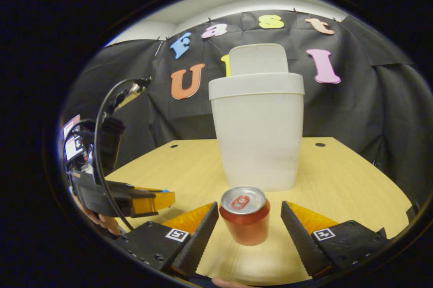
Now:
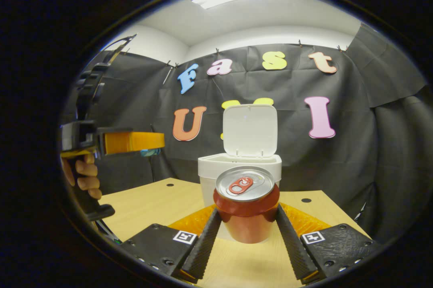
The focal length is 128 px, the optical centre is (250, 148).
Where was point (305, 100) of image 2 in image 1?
[307, 51]
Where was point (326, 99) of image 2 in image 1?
[327, 52]
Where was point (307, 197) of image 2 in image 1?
[320, 142]
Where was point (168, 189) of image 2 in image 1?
[173, 150]
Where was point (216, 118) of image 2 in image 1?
[216, 70]
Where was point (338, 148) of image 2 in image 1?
[344, 95]
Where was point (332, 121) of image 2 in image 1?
[336, 70]
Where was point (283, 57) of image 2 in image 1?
[280, 19]
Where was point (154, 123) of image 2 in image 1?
[150, 90]
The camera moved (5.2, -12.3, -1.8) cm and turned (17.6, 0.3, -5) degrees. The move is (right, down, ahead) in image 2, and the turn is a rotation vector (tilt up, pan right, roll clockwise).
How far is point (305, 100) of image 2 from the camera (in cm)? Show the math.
Same point in image 1: (307, 51)
Lens distortion: too large to triangulate
Depth ≈ 68.8 cm
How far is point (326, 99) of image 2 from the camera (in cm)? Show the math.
Same point in image 1: (327, 52)
Lens distortion: too large to triangulate
Depth ≈ 63.7 cm
